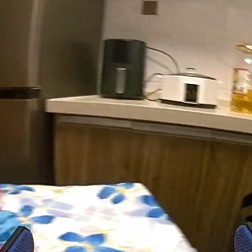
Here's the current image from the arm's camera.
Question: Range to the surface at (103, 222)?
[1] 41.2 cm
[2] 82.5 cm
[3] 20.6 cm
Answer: [1]

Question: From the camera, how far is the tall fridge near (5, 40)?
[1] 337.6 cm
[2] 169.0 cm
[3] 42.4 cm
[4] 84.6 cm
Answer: [4]

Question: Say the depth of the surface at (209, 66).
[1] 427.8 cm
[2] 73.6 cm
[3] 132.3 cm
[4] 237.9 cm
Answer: [3]

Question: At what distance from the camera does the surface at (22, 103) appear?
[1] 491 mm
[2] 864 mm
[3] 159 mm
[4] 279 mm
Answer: [2]

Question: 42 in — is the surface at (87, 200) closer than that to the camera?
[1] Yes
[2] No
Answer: [1]

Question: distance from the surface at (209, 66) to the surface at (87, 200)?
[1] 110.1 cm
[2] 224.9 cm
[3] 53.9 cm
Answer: [1]

